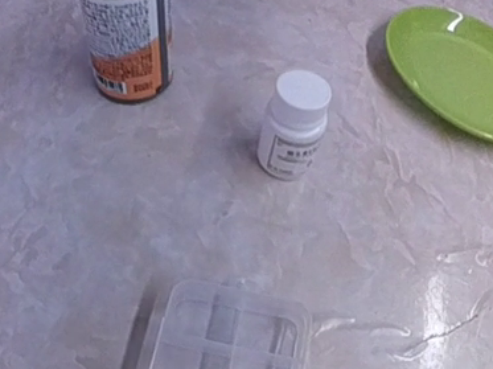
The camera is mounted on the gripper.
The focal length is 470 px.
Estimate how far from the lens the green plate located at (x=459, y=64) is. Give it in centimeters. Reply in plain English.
The distance between the lens and the green plate located at (x=459, y=64) is 32.0 cm.

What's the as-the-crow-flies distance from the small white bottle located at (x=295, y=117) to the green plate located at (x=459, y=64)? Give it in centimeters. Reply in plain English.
The Euclidean distance from the small white bottle located at (x=295, y=117) to the green plate located at (x=459, y=64) measures 20.3 cm.

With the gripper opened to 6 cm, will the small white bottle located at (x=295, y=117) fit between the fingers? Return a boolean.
true

